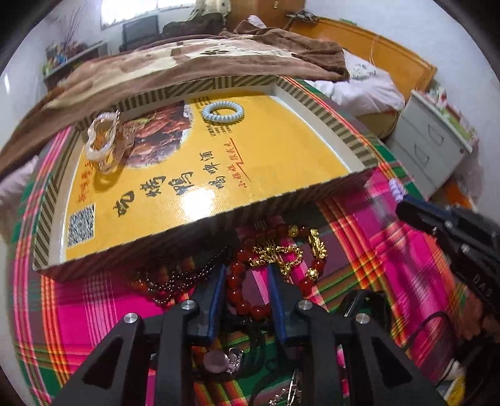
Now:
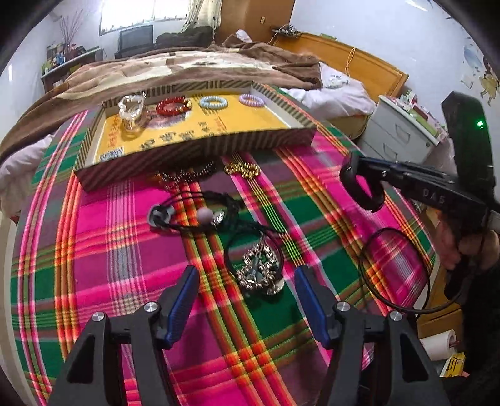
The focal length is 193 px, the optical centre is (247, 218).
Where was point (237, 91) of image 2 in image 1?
[255, 90]
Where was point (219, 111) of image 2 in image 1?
[232, 127]
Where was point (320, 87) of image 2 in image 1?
[348, 79]
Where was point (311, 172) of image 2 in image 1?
[367, 244]
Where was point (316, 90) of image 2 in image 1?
[344, 82]
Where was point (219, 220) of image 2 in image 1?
[237, 368]
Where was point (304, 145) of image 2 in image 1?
[356, 189]
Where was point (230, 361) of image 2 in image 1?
out of view
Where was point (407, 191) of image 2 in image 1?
moved
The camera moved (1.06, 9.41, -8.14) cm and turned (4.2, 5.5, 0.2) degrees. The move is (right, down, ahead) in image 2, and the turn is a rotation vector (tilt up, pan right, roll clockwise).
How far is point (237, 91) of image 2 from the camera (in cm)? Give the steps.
Same point in image 1: (255, 90)
Lens distortion: too large to triangulate
Estimated depth ~ 36.2 cm
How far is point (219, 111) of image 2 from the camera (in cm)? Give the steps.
Same point in image 1: (232, 127)
Lens distortion: too large to triangulate
Estimated depth ~ 29.3 cm
